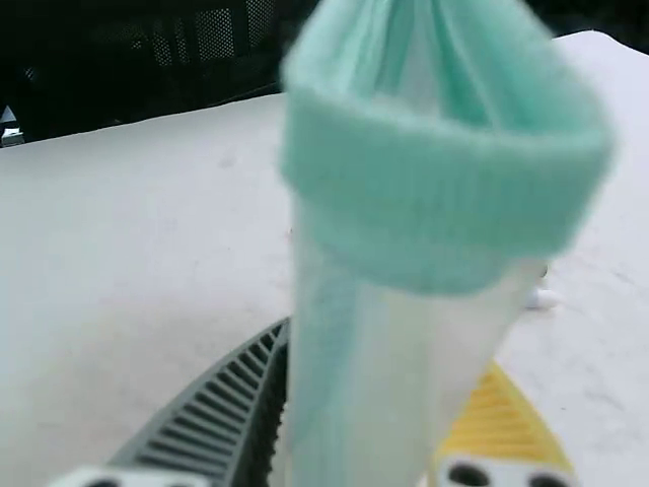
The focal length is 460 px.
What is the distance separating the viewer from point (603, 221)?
0.347m

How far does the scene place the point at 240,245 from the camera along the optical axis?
326 millimetres

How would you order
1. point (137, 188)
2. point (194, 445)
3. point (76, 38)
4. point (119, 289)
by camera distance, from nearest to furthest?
point (194, 445) → point (119, 289) → point (137, 188) → point (76, 38)

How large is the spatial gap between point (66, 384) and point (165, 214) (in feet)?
0.465

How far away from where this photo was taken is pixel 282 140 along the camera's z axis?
0.424 metres

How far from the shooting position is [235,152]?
1.341ft

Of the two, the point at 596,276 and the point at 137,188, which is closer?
the point at 596,276

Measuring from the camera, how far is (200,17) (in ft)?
1.748

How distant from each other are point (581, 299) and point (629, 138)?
0.760 feet

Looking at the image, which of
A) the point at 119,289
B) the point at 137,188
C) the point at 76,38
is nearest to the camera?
the point at 119,289

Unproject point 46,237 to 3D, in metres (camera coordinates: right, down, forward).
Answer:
(-0.199, -0.005, 0.329)

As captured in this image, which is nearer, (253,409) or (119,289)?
(253,409)

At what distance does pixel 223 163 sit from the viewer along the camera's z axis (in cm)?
39.7

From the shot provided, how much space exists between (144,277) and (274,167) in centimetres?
14.5

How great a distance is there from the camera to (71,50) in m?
0.509

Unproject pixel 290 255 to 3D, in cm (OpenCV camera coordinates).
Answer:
(-2.4, 0.7, 31.9)

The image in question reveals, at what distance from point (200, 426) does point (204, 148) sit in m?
0.356

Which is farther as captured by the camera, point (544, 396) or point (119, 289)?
point (119, 289)

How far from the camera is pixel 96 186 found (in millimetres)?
372

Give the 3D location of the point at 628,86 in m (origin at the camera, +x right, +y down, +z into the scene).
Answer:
(0.339, -0.177, 0.511)

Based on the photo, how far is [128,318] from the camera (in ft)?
0.918

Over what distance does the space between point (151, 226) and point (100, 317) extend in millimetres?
82

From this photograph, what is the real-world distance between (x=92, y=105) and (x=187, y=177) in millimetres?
284
